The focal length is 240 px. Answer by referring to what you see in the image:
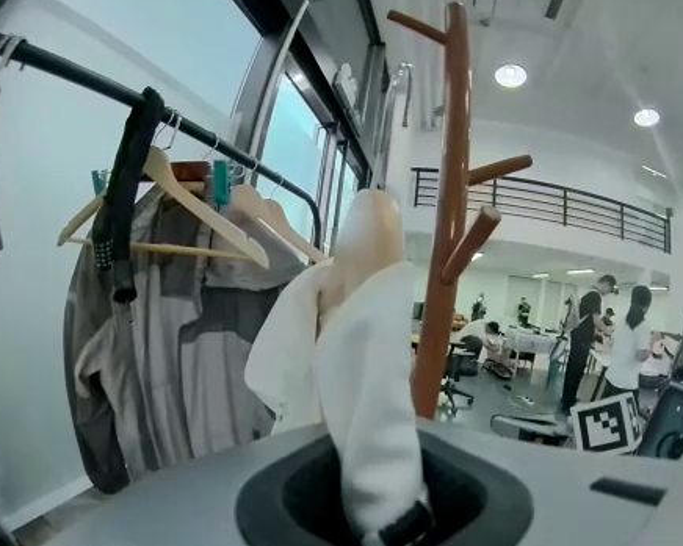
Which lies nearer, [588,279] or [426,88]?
[426,88]

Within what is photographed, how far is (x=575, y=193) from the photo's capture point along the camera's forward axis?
3290 mm

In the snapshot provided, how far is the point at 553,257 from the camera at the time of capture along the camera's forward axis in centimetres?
369.8

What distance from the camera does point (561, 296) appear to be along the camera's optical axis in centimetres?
406.4

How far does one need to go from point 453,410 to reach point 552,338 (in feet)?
7.936

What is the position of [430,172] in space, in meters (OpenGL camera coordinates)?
(1.668, 1.997, -4.277)

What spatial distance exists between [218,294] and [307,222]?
1.209 metres

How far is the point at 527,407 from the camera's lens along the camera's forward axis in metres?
2.043

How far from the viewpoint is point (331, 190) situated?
170.3 centimetres

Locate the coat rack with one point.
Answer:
(455,188)

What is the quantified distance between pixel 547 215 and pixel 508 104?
2.349 meters

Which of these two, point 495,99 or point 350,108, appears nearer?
point 350,108

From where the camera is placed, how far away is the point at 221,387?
0.377 meters

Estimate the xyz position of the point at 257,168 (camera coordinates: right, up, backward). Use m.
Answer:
(-0.190, 0.237, -0.514)

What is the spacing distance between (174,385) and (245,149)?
846 mm

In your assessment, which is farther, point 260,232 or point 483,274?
point 483,274

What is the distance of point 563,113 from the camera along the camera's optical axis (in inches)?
120.92

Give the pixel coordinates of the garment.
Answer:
(359, 377)

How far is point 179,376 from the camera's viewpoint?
1.176ft
